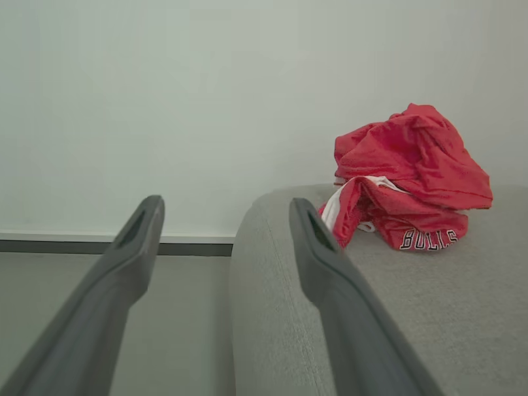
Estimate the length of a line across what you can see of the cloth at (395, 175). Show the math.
Physical size ≈ 16.0 cm
Edge pixels: (372, 123), (429, 250)
Size in the image = √((429 − 372)² + (250 − 123)²) = 139 px
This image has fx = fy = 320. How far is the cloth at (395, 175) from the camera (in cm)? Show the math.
Depth = focal length × physical size / size in the image = 320 × 16.0 / 139 = 36.8 cm
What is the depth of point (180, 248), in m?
0.891
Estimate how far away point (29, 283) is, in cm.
77.3
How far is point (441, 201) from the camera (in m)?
0.333
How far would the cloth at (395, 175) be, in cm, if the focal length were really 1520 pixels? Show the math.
Depth = focal length × physical size / size in the image = 1520 × 16.0 / 139 = 175.0 cm
